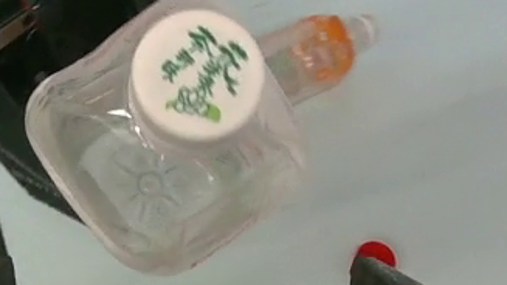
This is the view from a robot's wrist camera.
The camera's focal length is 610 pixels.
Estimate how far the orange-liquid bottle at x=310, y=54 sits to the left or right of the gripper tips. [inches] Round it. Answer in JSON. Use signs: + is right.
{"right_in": 4}
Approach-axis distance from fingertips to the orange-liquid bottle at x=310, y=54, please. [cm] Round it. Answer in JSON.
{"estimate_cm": 36}
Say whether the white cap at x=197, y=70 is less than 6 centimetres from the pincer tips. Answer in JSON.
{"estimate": true}
